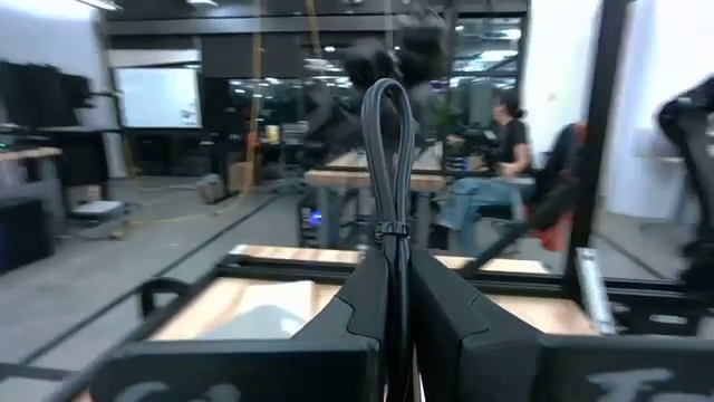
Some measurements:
(1) From this vantage point, how far off is the surface at (499,68)?
1) 15.0 ft
2) 8.6 ft
3) 4.9 ft
Solution: 1
(2) Is it the case that the surface at (30,41) is closer to the camera than the surface at (275,266)?
1) No
2) Yes
Solution: 1
(3) What is the true 3D distance from the surface at (499,68) to the surface at (30,41)?
1) 9.1 ft
2) 17.2 ft
Solution: 2
(4) i need the depth for the surface at (537,318)
1) 2.1 ft
2) 0.7 ft
3) 1.2 ft
4) 3.7 ft
Solution: 1
(5) What is the depth value of the surface at (484,303)?
1) 0.1 ft
2) 0.2 ft
Solution: 2
